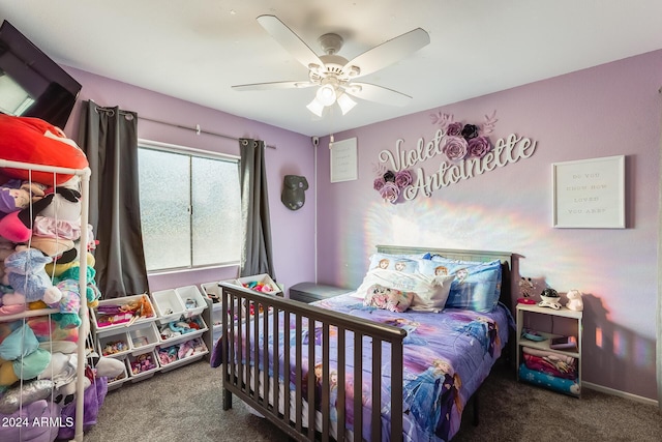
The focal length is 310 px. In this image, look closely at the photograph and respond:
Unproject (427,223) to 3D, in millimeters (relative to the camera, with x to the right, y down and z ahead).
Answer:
(989, 21, 3135)

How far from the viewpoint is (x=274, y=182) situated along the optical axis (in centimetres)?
365

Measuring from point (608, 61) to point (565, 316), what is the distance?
72.8 inches

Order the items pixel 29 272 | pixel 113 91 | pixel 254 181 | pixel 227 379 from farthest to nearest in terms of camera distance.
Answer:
1. pixel 254 181
2. pixel 113 91
3. pixel 227 379
4. pixel 29 272

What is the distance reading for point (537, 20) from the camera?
5.66 feet

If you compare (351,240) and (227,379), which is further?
(351,240)

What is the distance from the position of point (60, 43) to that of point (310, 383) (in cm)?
254

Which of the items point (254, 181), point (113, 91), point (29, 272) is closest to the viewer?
point (29, 272)

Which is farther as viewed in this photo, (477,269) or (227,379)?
(477,269)

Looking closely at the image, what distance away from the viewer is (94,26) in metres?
1.78

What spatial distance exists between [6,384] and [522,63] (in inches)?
143

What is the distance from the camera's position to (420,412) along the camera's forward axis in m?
1.26

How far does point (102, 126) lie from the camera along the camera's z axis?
2.38 m

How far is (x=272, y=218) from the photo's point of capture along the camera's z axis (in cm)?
362

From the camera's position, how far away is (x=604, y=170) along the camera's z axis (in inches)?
87.9

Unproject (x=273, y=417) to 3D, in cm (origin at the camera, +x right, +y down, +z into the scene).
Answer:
(-31, 106, 166)

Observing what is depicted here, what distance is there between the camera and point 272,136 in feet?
11.9

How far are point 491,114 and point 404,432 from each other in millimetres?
2595

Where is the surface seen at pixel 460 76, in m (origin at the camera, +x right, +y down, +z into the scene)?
(1.01, -1.13, 2.39)

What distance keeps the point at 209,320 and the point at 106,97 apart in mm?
2017

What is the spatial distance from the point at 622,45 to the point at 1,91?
3.79 m

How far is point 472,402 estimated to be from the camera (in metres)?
2.00

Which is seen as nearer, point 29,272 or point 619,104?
point 29,272
